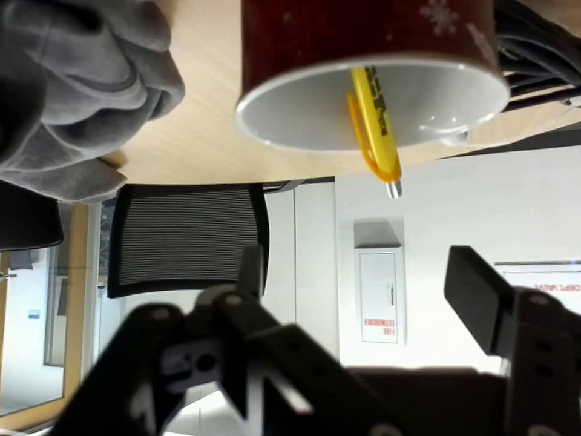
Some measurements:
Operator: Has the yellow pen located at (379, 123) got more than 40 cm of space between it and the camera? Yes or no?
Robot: No.
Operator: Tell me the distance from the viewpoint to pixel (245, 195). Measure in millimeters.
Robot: About 1349 mm.
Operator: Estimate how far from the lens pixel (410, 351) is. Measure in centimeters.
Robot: About 330.4 cm.
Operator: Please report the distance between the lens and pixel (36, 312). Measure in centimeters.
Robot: About 408.5 cm.
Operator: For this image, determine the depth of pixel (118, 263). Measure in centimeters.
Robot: About 125.6 cm.
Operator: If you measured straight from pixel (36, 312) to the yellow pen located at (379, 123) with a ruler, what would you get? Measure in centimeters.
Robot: About 469.8 cm.
